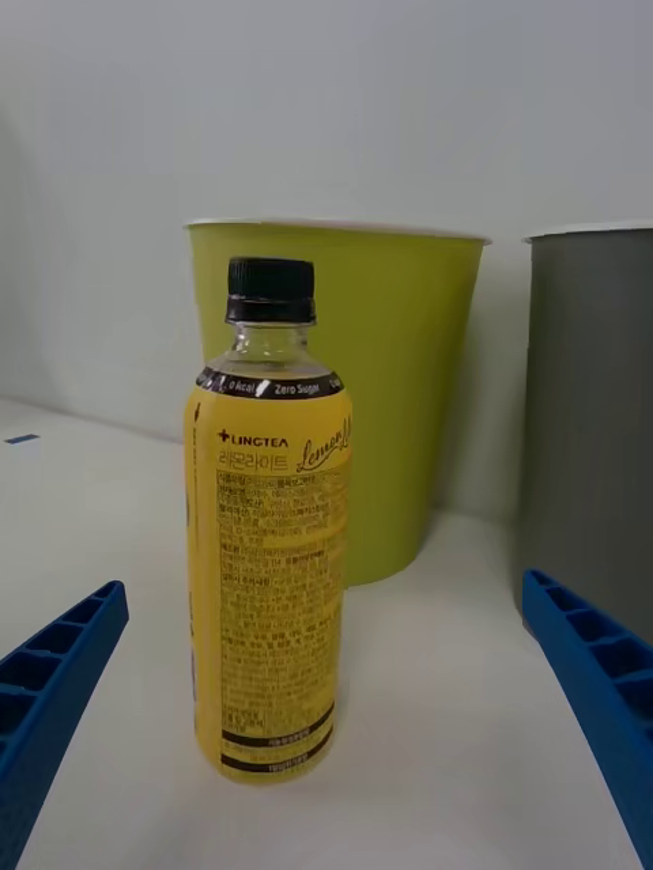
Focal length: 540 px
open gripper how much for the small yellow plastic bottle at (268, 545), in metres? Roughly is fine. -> 0.06m
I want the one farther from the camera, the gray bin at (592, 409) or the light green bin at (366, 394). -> the light green bin
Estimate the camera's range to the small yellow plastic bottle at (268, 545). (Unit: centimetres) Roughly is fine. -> 18cm
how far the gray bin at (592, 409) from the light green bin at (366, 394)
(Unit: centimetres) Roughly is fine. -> 12cm
